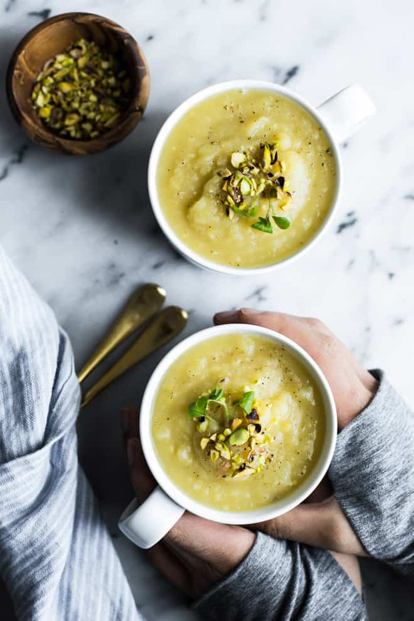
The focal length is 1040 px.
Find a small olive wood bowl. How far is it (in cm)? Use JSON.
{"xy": [54, 45], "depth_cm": 65.8}
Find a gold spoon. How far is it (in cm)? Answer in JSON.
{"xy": [143, 346], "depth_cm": 67.1}
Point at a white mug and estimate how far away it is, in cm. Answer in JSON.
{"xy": [327, 117], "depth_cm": 61.2}
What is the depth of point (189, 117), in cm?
61.5
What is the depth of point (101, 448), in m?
0.684
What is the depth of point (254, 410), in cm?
58.1
